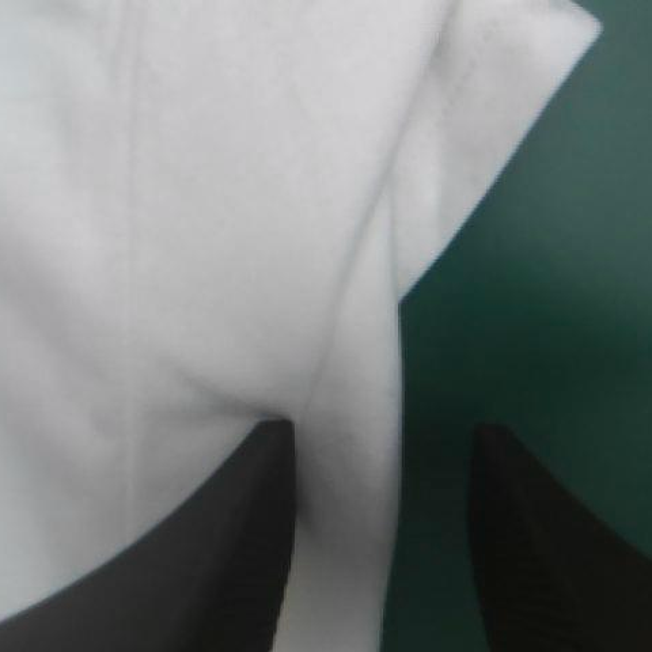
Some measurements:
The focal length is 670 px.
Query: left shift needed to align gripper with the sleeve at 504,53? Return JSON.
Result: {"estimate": false}
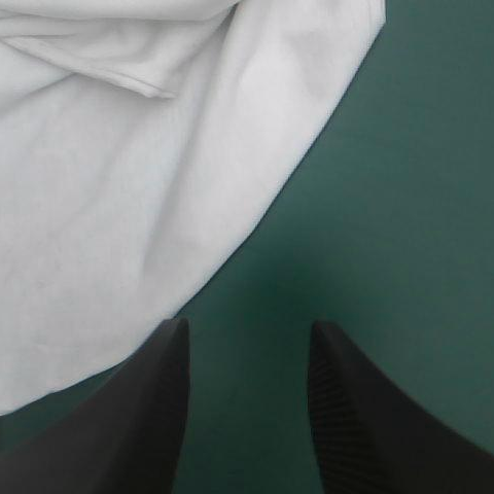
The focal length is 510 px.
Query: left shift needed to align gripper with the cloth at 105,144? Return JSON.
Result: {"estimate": true}
